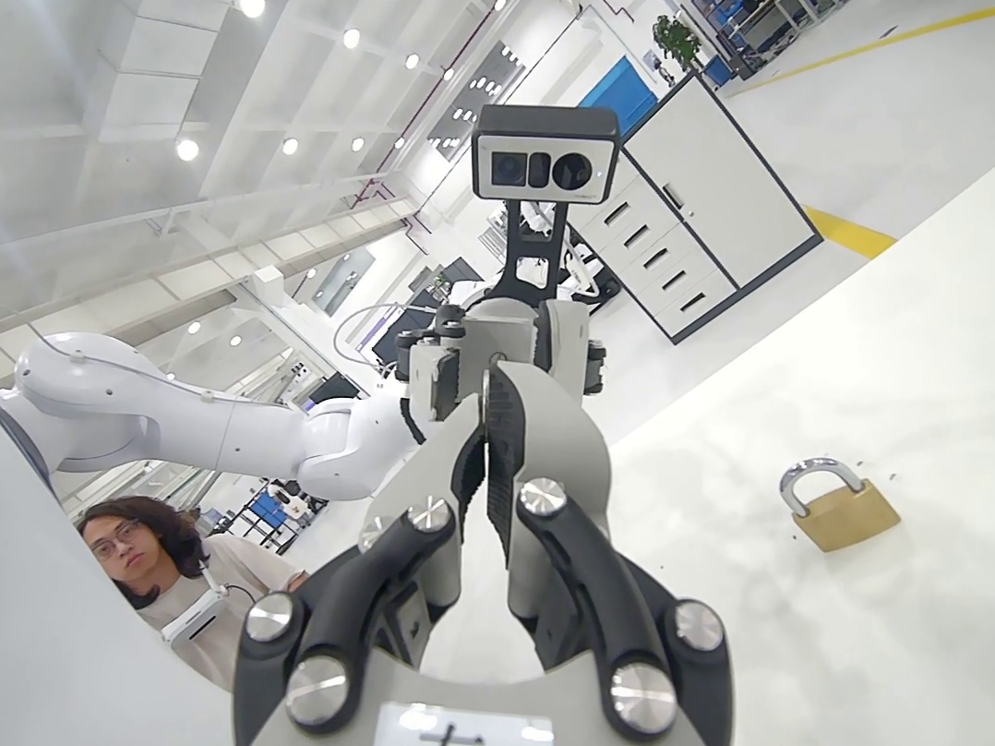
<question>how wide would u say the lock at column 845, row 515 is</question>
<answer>Approx. 1.6 in.</answer>
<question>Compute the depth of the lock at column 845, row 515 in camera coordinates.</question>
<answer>Approx. 9.2 in.</answer>
